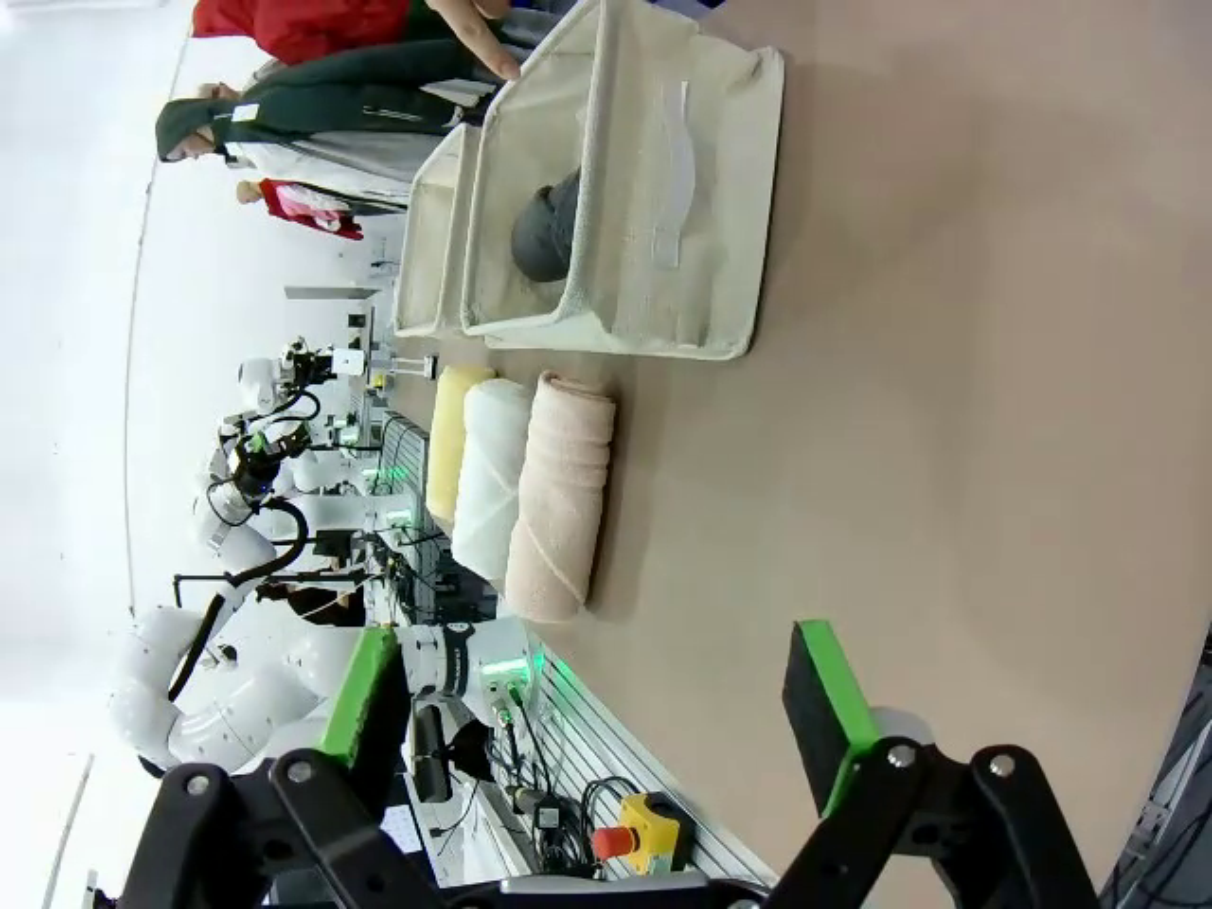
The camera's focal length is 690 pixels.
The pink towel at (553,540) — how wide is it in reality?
around 7.2 cm
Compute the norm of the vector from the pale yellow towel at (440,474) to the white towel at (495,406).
around 24.1 cm
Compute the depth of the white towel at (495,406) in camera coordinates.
around 70.3 cm
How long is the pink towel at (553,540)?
around 20.6 cm
